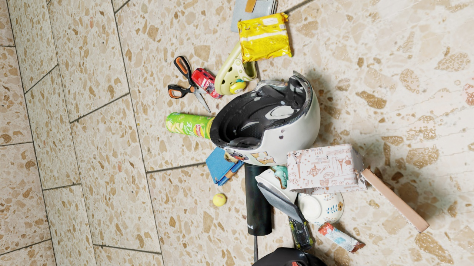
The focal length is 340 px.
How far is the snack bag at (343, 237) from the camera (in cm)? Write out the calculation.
Edge pixels: (320, 226), (359, 249)
Physical size: about 10.2 cm
Size in the image = sqrt((359 - 320)^2 + (249 - 226)^2) = 45 px
Distance = focal length * physical size / size in the image = 340 * 10.2 / 45 = 77.1 cm
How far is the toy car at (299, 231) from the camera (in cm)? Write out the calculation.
Edge pixels: (295, 219), (303, 251)
Physical size: about 8.3 cm
Size in the image = sqrt((303 - 295)^2 + (251 - 219)^2) = 33 px
Distance = focal length * physical size / size in the image = 340 * 8.3 / 33 = 85.5 cm
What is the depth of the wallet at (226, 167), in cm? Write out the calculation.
Edge pixels: (239, 160), (218, 185)
Physical size: about 10.0 cm
Size in the image = sqrt((239 - 218)^2 + (185 - 160)^2) = 33 px
Distance = focal length * physical size / size in the image = 340 * 10.0 / 33 = 103.0 cm
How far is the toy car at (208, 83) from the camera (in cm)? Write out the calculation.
Edge pixels: (193, 72), (222, 96)
Physical size: about 11.4 cm
Size in the image = sqrt((222 - 193)^2 + (96 - 72)^2) = 38 px
Distance = focal length * physical size / size in the image = 340 * 11.4 / 38 = 102.0 cm
